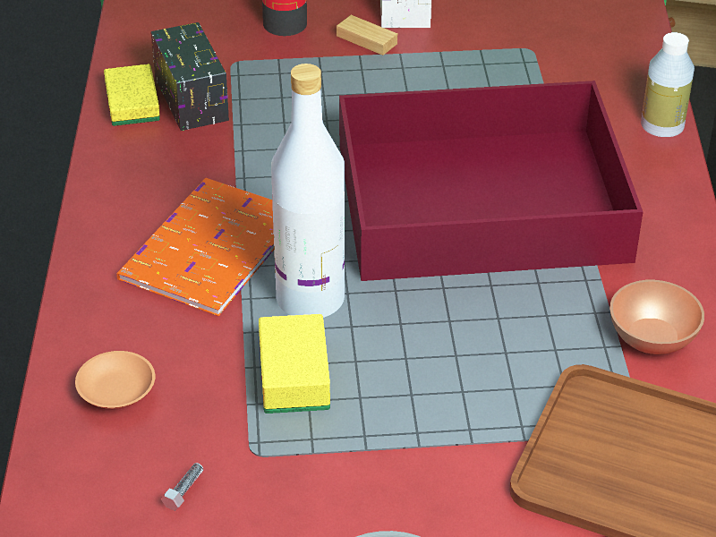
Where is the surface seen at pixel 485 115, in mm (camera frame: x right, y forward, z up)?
(157, 2023, 188)

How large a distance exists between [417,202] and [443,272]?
0.129m

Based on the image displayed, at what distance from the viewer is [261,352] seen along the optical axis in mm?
1708

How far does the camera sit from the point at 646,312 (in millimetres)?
1801

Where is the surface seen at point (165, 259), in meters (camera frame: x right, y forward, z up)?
(-0.218, 1.860, 0.010)

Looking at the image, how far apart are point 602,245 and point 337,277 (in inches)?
12.10

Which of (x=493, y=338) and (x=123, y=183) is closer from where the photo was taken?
(x=493, y=338)

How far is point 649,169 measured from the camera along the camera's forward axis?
200.7cm

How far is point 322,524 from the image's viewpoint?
159.0 centimetres

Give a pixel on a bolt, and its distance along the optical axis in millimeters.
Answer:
[182,488], 1606 millimeters

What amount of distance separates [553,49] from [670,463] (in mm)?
740

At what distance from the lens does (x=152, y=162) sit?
2013 millimetres

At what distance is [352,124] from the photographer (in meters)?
2.011

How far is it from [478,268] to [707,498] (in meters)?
0.391

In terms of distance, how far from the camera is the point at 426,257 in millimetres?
1836

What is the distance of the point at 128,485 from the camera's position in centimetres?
162.6

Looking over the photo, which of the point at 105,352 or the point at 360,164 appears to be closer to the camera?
the point at 105,352

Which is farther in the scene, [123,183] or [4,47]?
[4,47]

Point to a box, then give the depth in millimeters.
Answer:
(190, 76), 2021 millimeters
